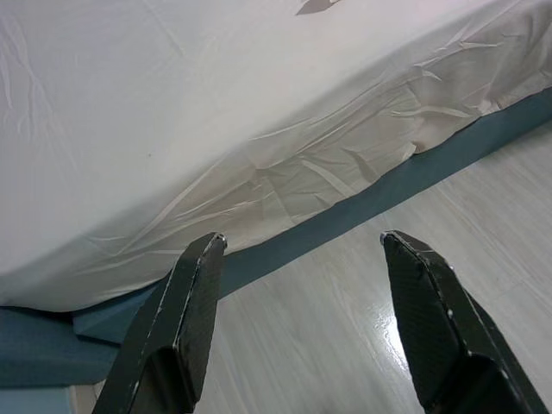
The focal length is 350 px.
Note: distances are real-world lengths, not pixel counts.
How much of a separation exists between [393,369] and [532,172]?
1.916 ft

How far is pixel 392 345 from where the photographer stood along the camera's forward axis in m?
0.72

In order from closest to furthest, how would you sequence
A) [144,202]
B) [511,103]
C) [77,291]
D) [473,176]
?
[144,202] < [77,291] < [511,103] < [473,176]

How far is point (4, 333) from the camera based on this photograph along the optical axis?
495 mm

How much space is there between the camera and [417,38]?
48.5 centimetres

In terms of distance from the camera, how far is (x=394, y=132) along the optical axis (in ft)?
1.86

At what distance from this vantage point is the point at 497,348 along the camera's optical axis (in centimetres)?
6.7

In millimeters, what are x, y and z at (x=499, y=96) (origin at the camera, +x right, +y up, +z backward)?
(400, 202, -652)

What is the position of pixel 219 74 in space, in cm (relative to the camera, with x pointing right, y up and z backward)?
(-9.6, 20.1, -54.2)

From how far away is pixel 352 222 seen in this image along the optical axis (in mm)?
814

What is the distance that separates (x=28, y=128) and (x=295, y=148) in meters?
0.47

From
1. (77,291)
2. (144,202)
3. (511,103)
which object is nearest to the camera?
(144,202)

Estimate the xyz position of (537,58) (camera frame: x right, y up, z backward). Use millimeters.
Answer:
(430, 250, -601)

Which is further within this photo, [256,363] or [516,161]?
[516,161]

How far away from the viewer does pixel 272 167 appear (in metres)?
0.51

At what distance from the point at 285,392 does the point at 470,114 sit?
2.086 ft

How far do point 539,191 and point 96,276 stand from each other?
94.8 cm

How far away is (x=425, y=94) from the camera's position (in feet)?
1.76

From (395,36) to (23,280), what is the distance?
2.024 ft

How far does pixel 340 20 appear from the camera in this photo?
1.739ft

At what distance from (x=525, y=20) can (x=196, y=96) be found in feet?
1.62

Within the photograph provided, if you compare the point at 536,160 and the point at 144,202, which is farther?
the point at 536,160

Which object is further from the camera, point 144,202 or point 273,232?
point 273,232
